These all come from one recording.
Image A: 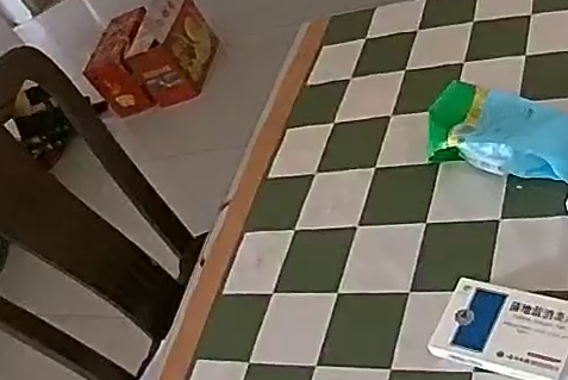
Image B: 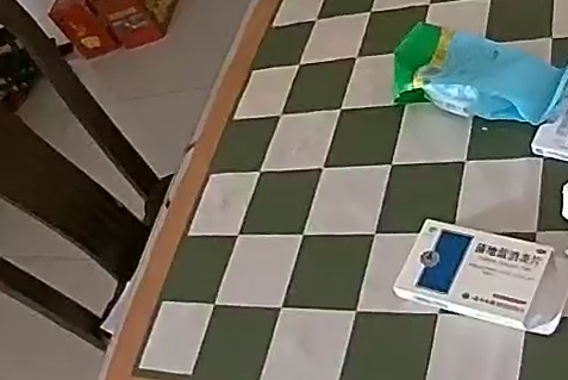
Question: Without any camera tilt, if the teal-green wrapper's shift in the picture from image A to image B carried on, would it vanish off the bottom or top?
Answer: top

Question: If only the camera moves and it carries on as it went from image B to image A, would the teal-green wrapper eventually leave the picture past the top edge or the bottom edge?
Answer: the bottom edge

